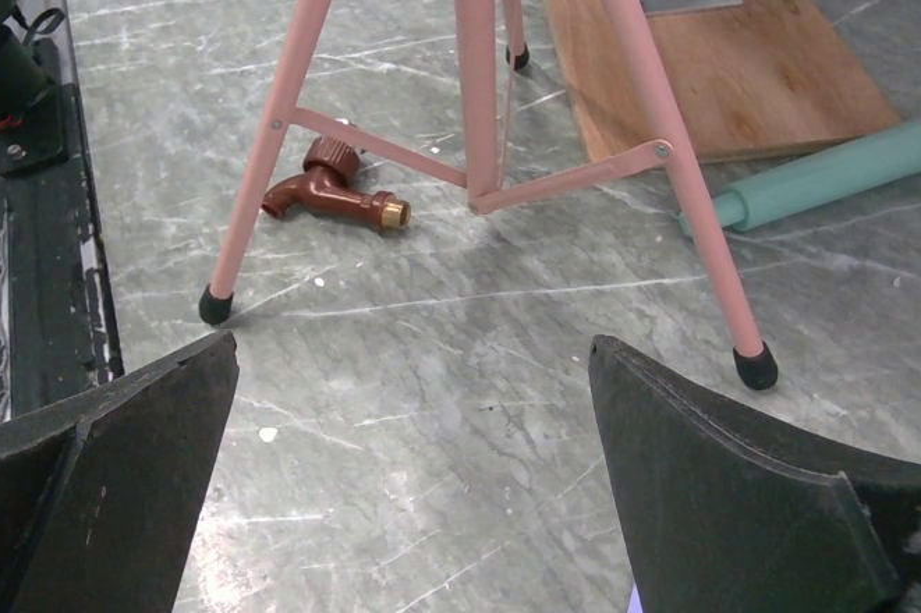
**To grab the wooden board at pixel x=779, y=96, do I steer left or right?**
Right.

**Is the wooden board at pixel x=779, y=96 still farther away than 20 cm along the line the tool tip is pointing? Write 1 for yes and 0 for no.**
1

